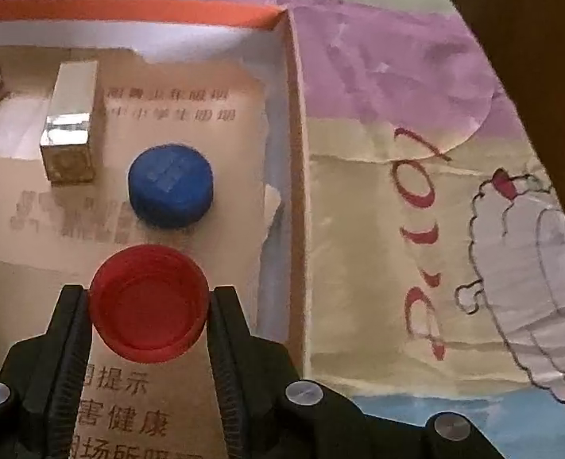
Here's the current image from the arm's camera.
the surface at x=433, y=116–the surface at x=327, y=304 distance: 0.126 metres
the surface at x=16, y=110 depth value: 0.194 metres
closer one (the surface at x=433, y=116, the surface at x=327, y=304): the surface at x=327, y=304
spatial distance the surface at x=239, y=360 to the surface at x=16, y=110: 0.169 metres
the surface at x=239, y=360 depth: 0.096 metres
